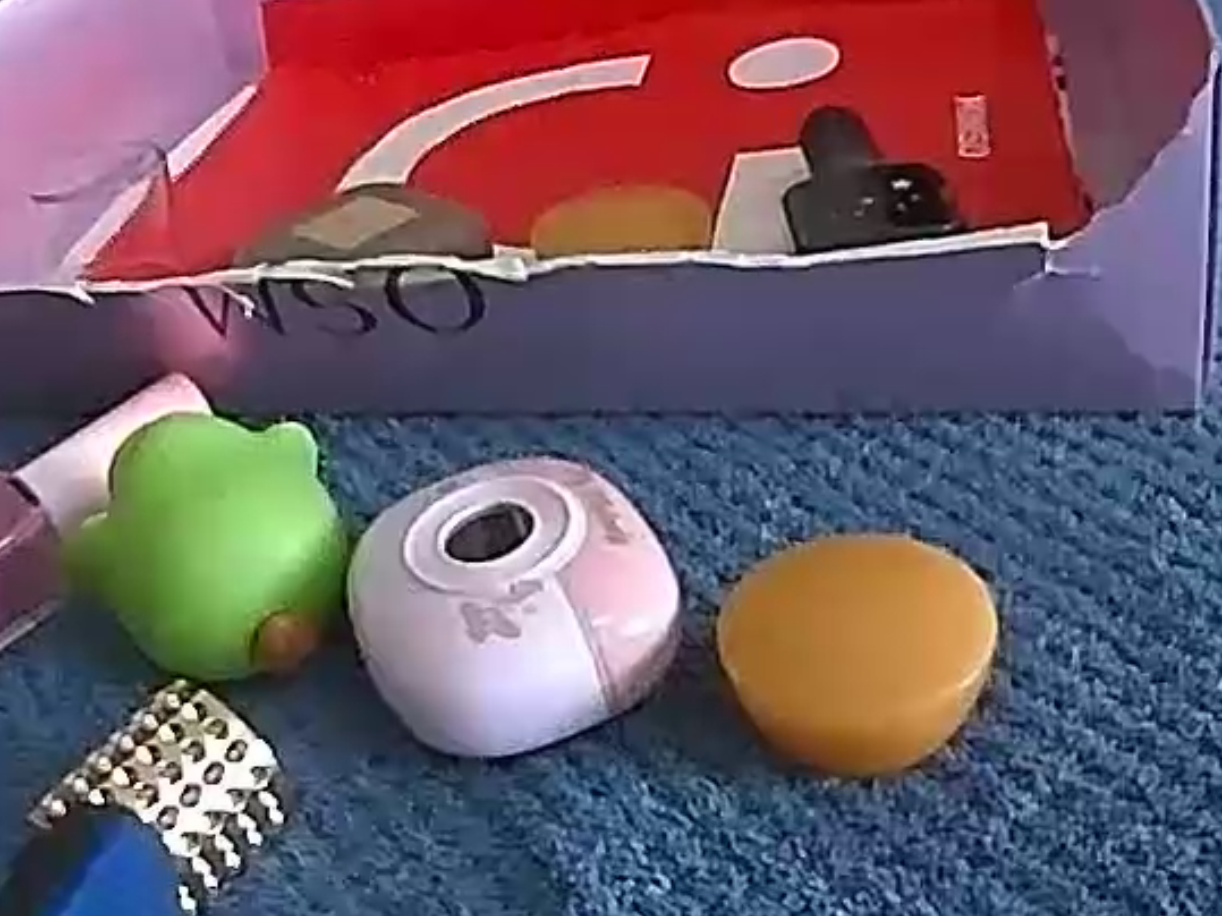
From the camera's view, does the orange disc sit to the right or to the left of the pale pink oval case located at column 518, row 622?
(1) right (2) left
(1)
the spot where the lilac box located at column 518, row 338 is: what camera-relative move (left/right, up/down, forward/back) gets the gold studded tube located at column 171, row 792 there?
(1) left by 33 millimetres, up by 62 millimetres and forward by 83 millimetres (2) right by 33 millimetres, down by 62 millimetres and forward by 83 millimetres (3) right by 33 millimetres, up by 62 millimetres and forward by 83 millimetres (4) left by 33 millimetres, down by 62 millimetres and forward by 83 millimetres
(3)
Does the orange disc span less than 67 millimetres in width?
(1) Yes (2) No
(1)
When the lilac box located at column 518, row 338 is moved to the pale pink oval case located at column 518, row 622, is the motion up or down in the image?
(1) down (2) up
(1)
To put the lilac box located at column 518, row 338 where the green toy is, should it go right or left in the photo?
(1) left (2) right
(1)
